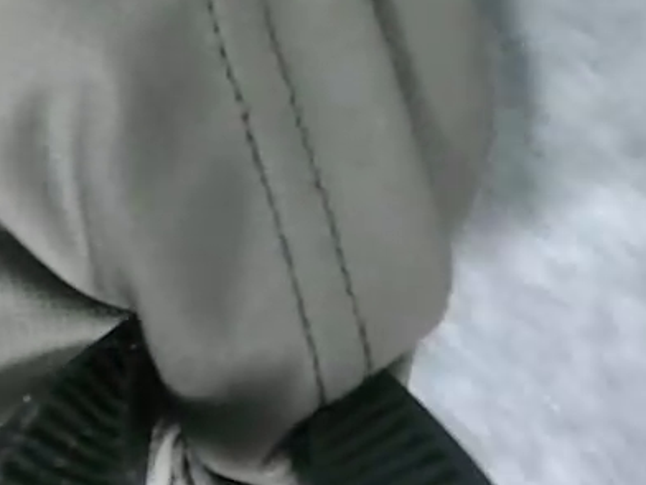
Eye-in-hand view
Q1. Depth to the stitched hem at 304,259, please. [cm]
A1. Approximately 10.3 centimeters.

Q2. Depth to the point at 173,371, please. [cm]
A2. Approximately 11.0 centimeters.

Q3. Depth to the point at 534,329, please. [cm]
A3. Approximately 12.5 centimeters.

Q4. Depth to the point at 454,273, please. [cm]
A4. Approximately 12.0 centimeters.

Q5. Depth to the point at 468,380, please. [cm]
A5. Approximately 13.1 centimeters.

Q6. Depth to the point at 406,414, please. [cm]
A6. Approximately 10.2 centimeters.

